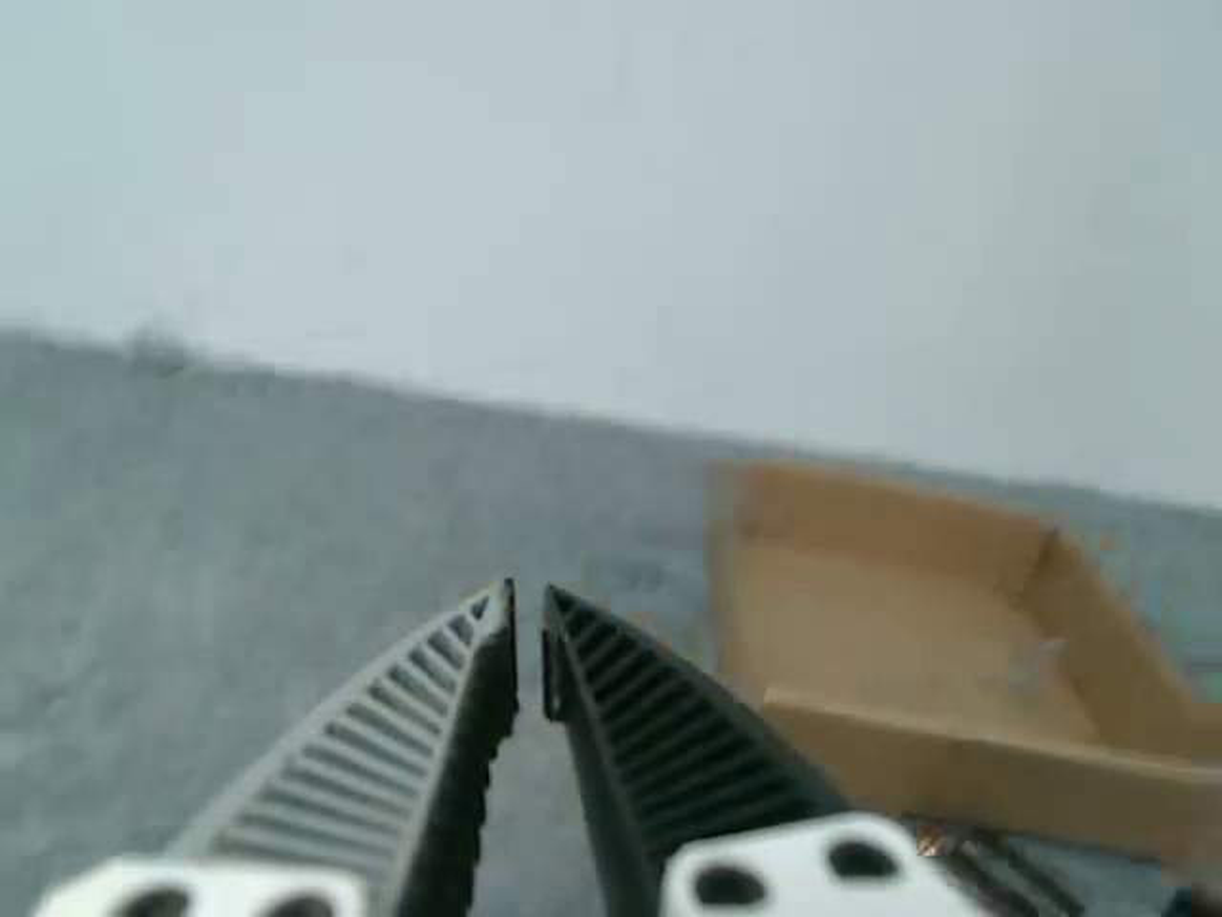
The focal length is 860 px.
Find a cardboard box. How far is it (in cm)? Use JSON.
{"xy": [940, 650], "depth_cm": 35.6}
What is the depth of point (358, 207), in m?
0.42
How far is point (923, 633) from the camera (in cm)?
36.4
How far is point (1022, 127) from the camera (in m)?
0.42
